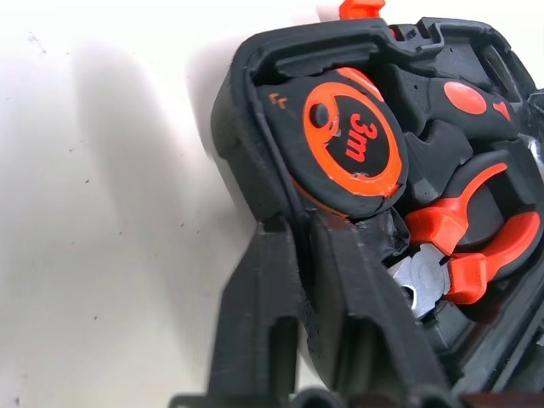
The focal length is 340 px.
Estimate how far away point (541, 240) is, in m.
0.142
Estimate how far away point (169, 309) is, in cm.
10.5
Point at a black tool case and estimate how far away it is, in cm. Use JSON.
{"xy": [314, 248], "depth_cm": 8.5}
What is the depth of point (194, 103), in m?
0.126
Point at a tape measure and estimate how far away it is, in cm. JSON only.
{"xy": [338, 136], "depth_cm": 10.9}
